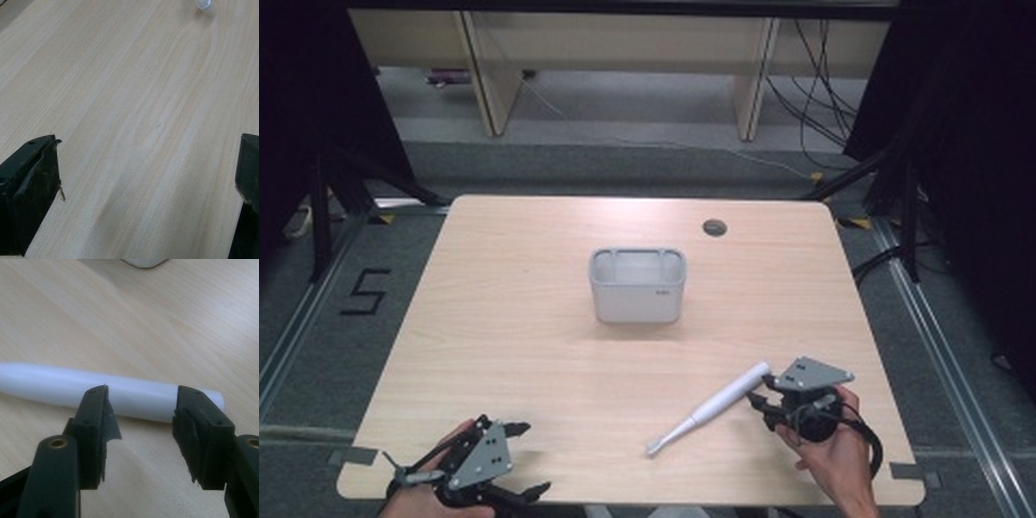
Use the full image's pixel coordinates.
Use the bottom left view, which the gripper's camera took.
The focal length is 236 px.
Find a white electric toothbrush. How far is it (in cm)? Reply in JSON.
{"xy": [54, 384], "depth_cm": 14.5}
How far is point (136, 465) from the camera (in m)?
0.147
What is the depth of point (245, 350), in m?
0.206
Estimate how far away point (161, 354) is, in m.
0.193
